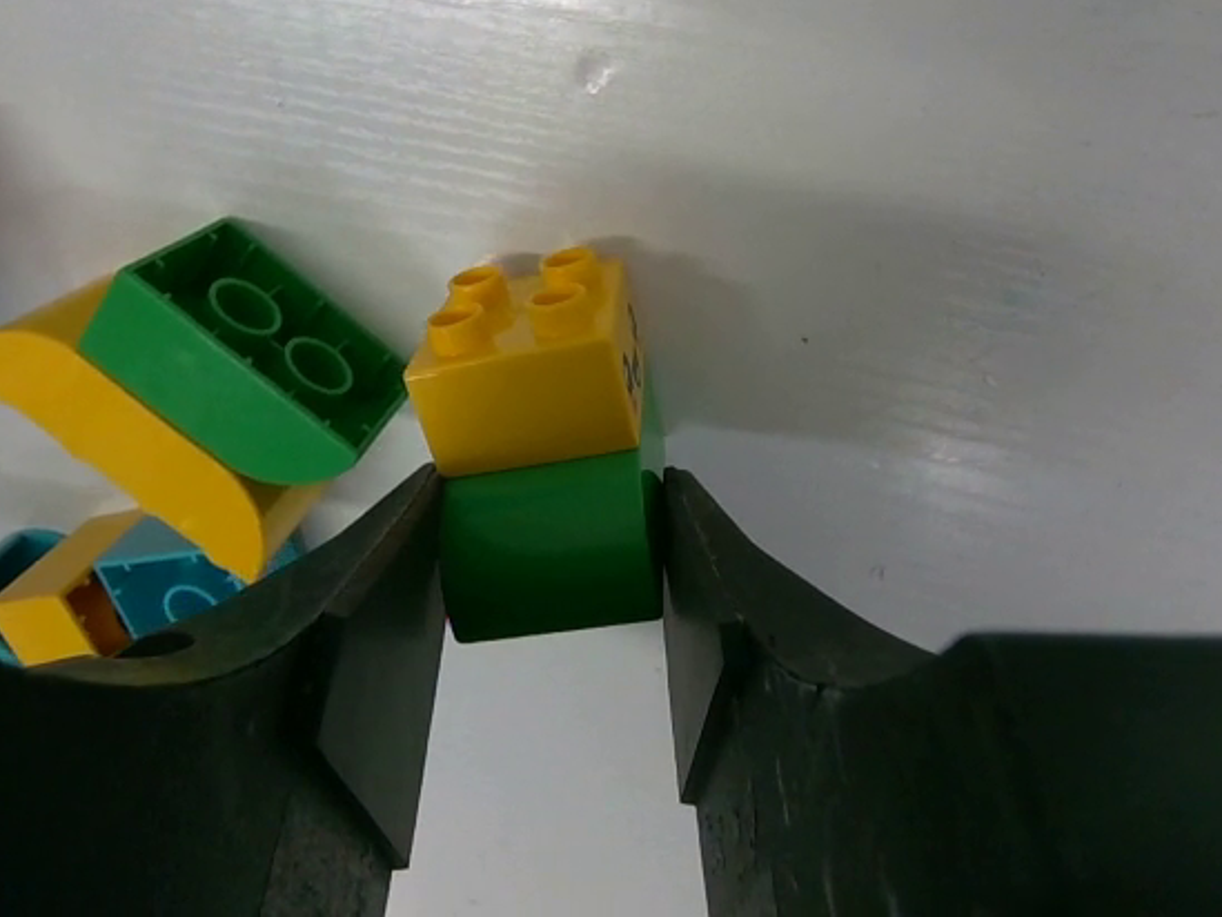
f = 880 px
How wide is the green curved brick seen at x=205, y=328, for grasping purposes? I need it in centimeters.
4.7

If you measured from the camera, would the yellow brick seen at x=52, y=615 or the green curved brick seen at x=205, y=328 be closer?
green curved brick

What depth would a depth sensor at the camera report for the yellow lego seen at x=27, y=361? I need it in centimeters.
14.4

